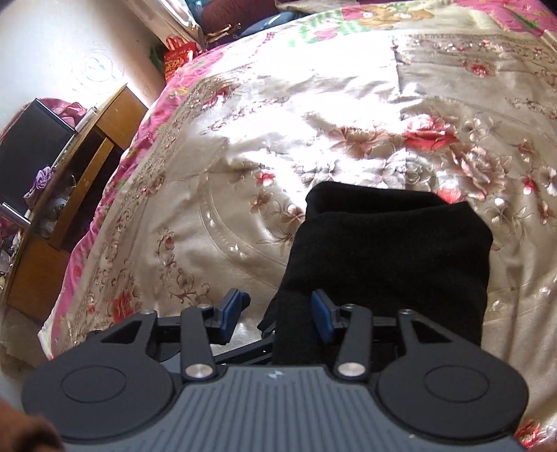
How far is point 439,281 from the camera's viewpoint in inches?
6.91

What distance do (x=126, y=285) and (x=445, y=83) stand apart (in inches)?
29.33

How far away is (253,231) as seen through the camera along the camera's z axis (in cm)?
36.3

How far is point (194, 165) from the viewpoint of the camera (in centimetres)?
50.1

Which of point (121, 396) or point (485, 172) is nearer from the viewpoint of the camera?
point (121, 396)

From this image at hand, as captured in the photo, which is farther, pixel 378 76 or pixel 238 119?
pixel 238 119

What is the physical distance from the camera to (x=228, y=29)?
1.422 metres

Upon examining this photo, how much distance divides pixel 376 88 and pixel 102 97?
194.5cm

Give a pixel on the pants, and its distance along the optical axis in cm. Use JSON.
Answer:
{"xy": [389, 250], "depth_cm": 19.2}

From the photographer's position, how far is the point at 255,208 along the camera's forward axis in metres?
0.381

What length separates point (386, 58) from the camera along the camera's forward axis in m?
0.451

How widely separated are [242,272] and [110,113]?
1335mm

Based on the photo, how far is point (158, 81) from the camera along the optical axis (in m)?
1.906

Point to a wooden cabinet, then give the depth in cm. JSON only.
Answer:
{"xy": [70, 181], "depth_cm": 98.2}

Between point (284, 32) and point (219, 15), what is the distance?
1242 mm

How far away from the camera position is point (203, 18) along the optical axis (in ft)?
4.925

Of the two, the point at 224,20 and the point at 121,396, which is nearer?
the point at 121,396

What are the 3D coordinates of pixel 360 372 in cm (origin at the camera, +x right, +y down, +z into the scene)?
(2.1, 3.4, 5.5)

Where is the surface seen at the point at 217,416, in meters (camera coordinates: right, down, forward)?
(-0.012, 0.037, 0.042)
